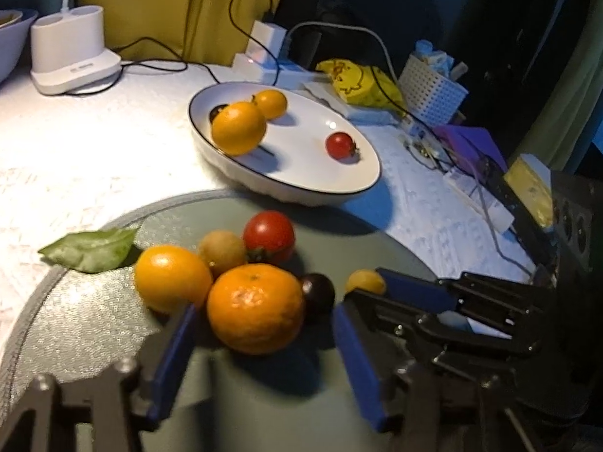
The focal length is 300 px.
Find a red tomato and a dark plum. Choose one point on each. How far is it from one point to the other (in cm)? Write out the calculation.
Red tomato: pixel (269, 236), depth: about 15.8 cm
Dark plum: pixel (318, 292), depth: about 14.7 cm
Offset in the image plane: about 3.7 cm
Depth offset = 15.8 - 14.7 = 1.1 cm
Total distance = sqrt(offset in the image plane^2 + depth offset^2) = sqrt(3.7^2 + 1.1^2) = 3.9 cm
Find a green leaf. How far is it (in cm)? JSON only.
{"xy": [91, 248], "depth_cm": 14.2}
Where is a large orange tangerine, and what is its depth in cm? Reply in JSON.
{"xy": [255, 307], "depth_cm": 11.4}
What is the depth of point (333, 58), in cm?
39.0
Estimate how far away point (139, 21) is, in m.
0.285
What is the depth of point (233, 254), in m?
0.145
